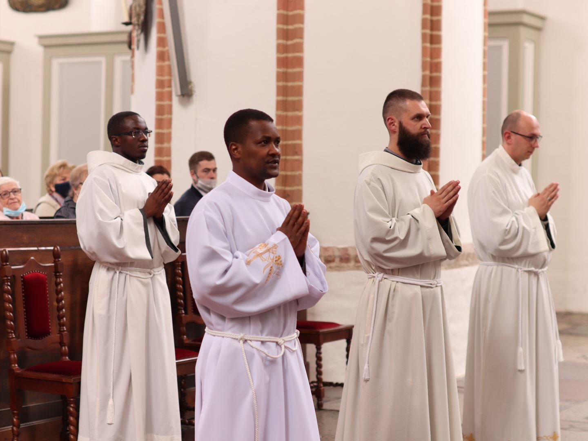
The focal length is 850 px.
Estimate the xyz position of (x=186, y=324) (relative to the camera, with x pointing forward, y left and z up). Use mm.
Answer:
(6054, 763, -737)

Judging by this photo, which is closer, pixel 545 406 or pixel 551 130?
pixel 545 406

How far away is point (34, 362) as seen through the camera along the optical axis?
16.7 feet

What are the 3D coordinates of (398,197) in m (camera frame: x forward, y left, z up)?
(4.25, -0.52, 0.12)

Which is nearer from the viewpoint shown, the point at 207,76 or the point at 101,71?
the point at 207,76

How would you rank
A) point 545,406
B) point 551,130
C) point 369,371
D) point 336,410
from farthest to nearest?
point 551,130, point 336,410, point 545,406, point 369,371

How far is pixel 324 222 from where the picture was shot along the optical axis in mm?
6943

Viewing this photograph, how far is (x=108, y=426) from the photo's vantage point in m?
4.51

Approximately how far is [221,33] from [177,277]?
235 cm

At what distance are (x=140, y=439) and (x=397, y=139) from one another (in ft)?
6.82

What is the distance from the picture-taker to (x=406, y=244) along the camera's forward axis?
4.07 m

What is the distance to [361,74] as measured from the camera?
6898mm

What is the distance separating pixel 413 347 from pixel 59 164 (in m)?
4.73

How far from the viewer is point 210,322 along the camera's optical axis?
3.11 m

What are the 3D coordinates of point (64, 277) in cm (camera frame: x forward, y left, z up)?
(526, 142, -35)

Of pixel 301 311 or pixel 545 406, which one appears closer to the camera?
pixel 545 406

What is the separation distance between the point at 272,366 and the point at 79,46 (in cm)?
1046

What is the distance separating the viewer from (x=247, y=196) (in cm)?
311

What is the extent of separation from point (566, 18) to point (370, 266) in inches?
339

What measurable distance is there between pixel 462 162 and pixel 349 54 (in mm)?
1459

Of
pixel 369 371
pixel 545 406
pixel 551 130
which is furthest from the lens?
pixel 551 130

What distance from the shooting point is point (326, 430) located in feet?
18.4

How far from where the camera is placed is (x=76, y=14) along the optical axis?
12.7m
